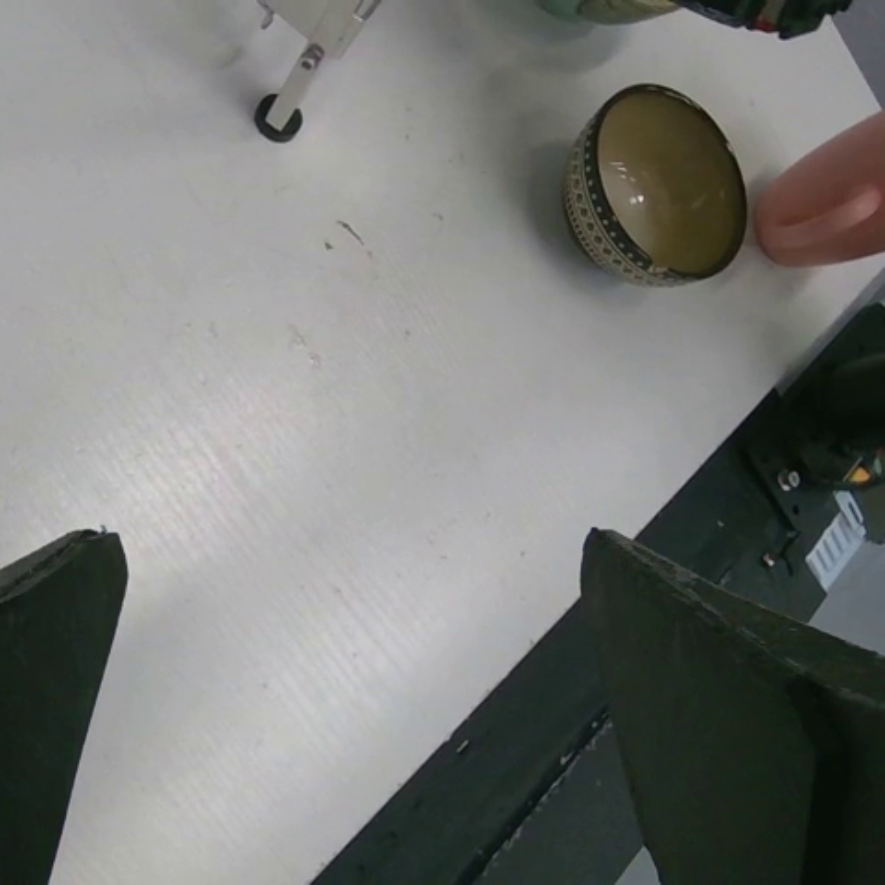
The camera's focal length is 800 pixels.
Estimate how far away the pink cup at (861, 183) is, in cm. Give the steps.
True span ≈ 7.3 cm
Opposite edges: (844, 134), (884, 249)
Span in the image = √((884 − 844)² + (249 − 134)²) = 122 px
Distance from the camera = focal length × true span ÷ span in the image = 800 × 7.3 ÷ 122 = 47.9 cm
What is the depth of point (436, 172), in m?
0.446
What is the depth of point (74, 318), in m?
0.353
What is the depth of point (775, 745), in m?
0.080
